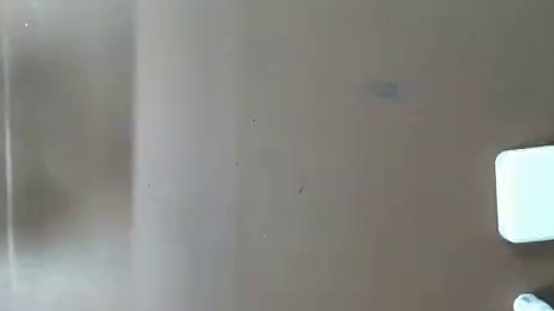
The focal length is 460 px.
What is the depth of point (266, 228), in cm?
57.2
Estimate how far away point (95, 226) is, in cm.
58.3
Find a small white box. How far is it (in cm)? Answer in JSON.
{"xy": [533, 185], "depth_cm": 51.4}
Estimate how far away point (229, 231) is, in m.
0.575
